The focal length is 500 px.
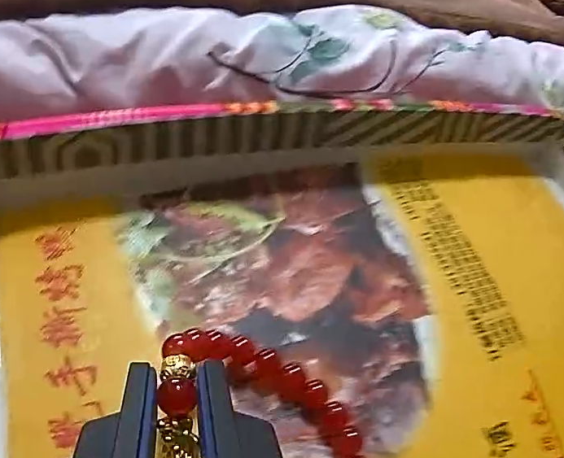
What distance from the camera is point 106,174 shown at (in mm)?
193

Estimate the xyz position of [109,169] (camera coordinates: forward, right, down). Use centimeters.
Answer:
(19.3, -6.9, -2.5)

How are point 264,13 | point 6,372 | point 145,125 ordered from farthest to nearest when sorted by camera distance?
point 264,13 > point 145,125 > point 6,372

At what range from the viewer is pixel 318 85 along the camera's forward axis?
17.51 inches

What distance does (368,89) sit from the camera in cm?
46.3

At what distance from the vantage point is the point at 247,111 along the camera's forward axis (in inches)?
8.18

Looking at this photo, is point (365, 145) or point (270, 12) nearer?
point (365, 145)

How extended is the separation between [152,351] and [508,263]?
170 millimetres

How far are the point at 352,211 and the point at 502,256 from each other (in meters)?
0.08

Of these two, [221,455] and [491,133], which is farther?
[491,133]

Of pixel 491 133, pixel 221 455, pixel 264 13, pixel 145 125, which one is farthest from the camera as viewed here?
pixel 264 13

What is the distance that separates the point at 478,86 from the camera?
50.7cm

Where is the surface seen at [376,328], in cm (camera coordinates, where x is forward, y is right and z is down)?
(18.4, 3.6, 3.7)

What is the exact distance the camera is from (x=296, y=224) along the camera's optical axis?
0.21m

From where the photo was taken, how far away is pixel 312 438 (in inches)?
5.91

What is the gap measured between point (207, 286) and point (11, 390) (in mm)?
79

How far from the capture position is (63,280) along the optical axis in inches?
6.65

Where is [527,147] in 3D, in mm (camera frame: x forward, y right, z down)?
(286, 157, -51)

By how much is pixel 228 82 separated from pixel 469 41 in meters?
0.31

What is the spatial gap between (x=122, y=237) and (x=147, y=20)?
0.29m

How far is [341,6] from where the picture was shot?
1.688ft

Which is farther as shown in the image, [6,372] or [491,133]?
[491,133]

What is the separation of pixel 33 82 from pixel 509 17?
691 millimetres
